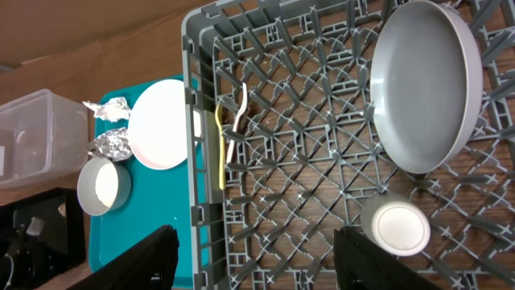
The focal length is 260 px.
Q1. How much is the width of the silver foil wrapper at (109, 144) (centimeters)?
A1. 8.2

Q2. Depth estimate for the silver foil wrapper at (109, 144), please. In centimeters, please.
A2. 56.1

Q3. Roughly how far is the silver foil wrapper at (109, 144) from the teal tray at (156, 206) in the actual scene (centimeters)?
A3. 17.2

